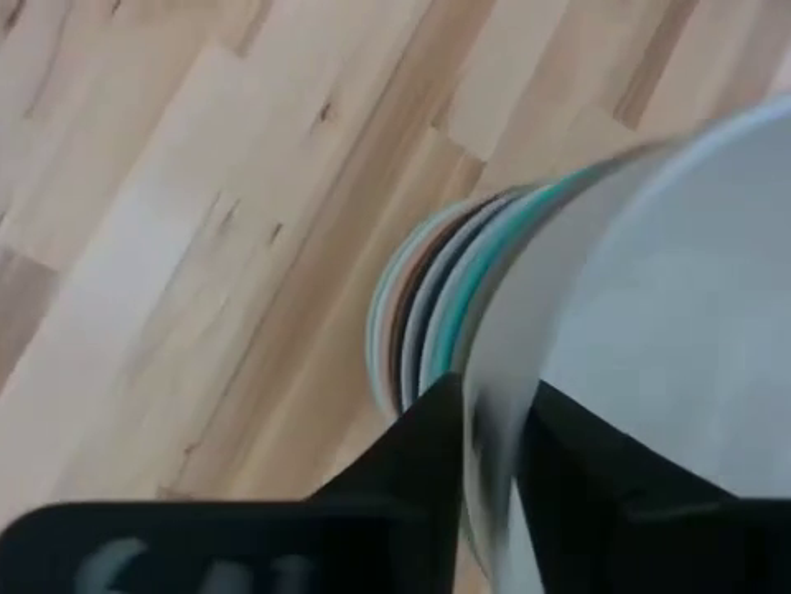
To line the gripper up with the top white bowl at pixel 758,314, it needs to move 8.7 centimetres right.
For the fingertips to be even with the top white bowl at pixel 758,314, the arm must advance 5.1 centimetres.
